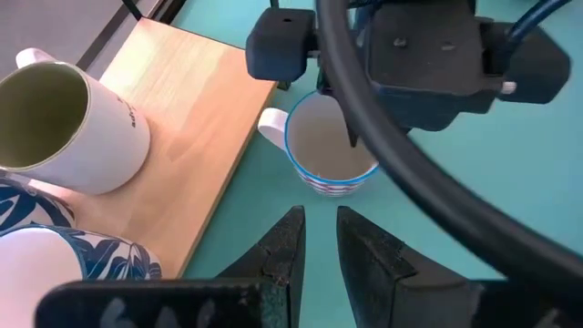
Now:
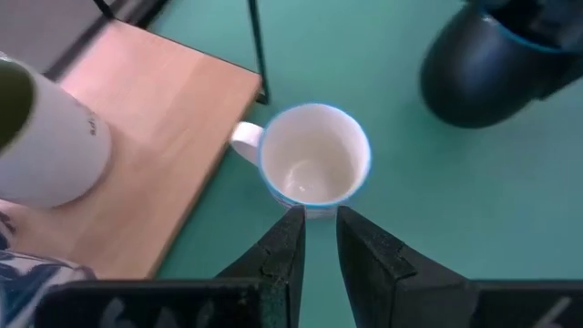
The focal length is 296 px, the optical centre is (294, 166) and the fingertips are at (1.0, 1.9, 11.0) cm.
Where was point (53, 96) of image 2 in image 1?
[99, 93]
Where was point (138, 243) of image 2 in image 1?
[180, 223]
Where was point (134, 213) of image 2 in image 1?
[173, 197]
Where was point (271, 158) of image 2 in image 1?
[295, 142]
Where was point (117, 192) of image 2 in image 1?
[158, 177]
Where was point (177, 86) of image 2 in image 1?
[204, 77]
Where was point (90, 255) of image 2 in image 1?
[139, 234]
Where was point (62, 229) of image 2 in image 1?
[113, 212]
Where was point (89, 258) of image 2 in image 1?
[138, 236]
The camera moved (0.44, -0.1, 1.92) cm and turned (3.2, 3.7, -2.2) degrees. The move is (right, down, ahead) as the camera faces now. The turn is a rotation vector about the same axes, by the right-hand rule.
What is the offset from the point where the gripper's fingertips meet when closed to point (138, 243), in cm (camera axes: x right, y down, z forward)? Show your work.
In image 1: (180, 223)
Lens distortion: small
Corrected for the turn = (180, 223) rotated by (-3.2, -3.7, 2.2) degrees = (153, 237)
Disparity in x = 153 - 138 = 15 px
Pixels from centre = 153 - 294 = -141 px
Depth = (focal length × move right - pixels from centre × move ahead) / disparity = (296 × 0.44 - (-141) × 1.92) / 15 = (130.24 - (-270.72)) / 15 = 400.96 / 15 = 26.7 cm
Right of the camera = (x - centre x) × depth / focal length = (138 - 294) × 26.7 / 296 = -14.1 cm
Down from the camera = (y - centre y) × depth / focal length = (243 - 166) × 26.7 / 296 = 6.9 cm
Offset = (right, down, depth) - fingertips = (-14.1, 6.9, 26.7) - (1.0, 1.9, 11.0) = (-15.1, 5.0, 15.7) cm
If I closed now, would that point be between the fingertips? no
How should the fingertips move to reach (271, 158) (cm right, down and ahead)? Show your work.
In image 1: (295, 142)
Lens distortion: small
Corrected for the turn = (295, 142) rotated by (-3.2, -3.7, 2.2) degrees = (276, 158)
Disparity in x = 276 - 271 = 5 px, too small to triangulate
Depth ≈ 23.8 cm
Right of the camera = (x - centre x) × depth / focal length = (271 - 294) × 23.8 / 296 = -1.8 cm
Down from the camera = (y - centre y) × depth / focal length = (158 - 166) × 23.8 / 296 = -0.6 cm
Offset = (right, down, depth) - fingertips = (-1.8, -0.6, 23.8) - (1.0, 1.9, 11.0) = (-2.8, -2.5, 12.8) cm
If I closed now, would that point be between the fingertips? no
